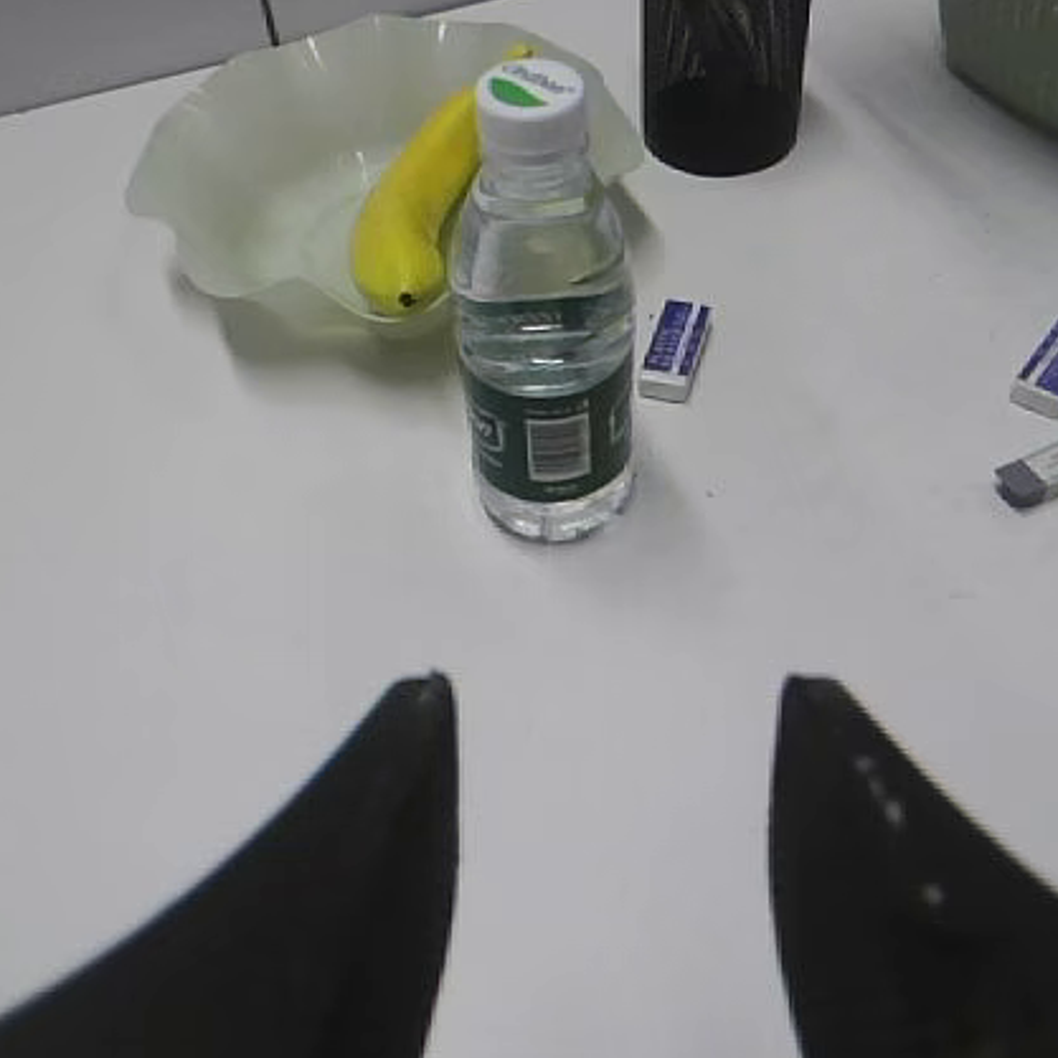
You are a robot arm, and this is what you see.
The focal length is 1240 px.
is the bottle thinner than 30 mm across
Answer yes or no.
No
Depth to the bottle, please.
367 mm
